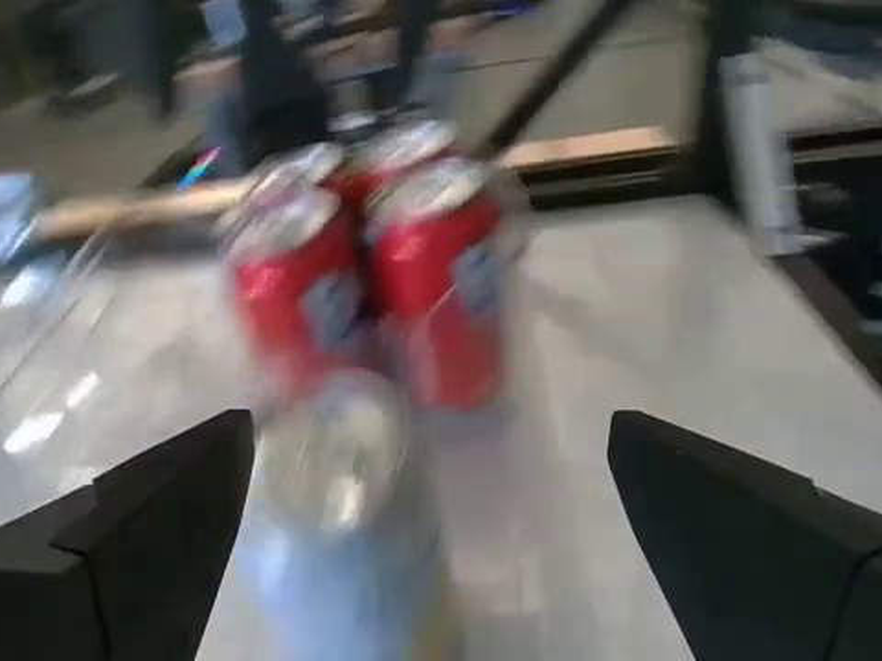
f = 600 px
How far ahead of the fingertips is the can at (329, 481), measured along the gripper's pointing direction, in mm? 44
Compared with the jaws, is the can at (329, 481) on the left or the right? left
